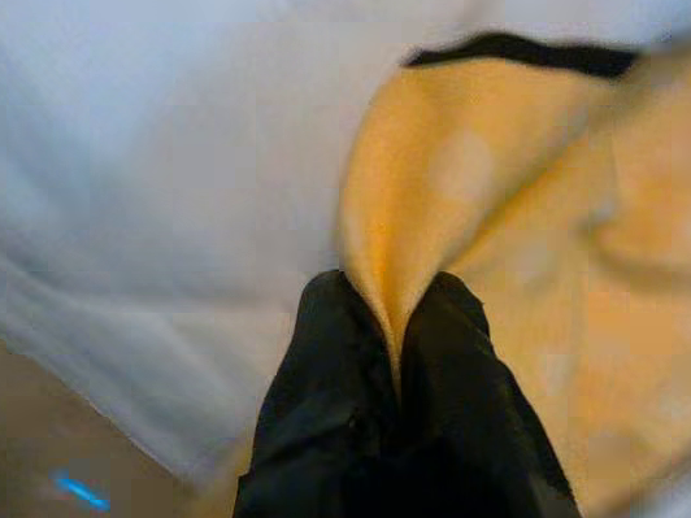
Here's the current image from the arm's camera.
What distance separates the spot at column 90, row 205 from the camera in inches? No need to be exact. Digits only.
6
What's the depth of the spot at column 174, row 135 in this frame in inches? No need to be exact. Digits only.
6
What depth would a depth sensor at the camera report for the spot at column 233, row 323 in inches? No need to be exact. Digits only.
7
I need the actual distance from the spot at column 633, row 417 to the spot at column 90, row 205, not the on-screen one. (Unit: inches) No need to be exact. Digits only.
7
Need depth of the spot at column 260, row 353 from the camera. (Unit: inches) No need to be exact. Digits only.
7
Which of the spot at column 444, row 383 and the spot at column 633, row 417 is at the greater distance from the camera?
spot at column 633, row 417
